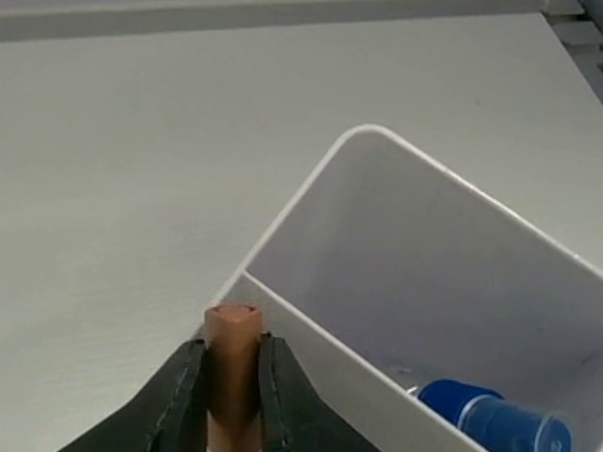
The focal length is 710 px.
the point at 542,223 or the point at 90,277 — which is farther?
the point at 542,223

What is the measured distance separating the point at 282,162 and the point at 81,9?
0.154 metres

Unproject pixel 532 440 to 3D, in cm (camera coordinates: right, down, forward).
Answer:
(5.3, 4.9, 16.3)

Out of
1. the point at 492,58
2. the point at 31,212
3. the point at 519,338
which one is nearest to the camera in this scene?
the point at 519,338

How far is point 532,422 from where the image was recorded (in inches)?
6.54

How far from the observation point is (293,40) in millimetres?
407

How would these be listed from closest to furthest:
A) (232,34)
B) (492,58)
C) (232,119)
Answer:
1. (232,119)
2. (232,34)
3. (492,58)

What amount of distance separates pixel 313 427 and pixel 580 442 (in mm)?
101

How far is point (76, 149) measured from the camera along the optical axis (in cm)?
33.1

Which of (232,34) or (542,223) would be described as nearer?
(542,223)

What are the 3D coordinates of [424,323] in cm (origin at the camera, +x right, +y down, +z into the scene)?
(3.6, 2.9, 21.3)

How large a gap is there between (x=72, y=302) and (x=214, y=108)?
0.130m

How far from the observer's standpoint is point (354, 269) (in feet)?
0.713

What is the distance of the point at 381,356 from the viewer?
234 mm

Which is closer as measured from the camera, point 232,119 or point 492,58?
point 232,119

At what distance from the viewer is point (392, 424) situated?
173mm

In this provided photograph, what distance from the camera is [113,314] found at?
0.937 feet

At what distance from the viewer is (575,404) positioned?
0.600ft

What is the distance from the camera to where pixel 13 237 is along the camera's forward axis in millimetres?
297

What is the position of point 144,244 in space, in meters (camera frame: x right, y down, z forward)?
(-0.069, 0.008, 0.308)

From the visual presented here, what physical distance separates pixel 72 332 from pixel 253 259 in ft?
0.429

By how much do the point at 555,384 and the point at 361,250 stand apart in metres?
0.065

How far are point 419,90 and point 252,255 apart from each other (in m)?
0.250
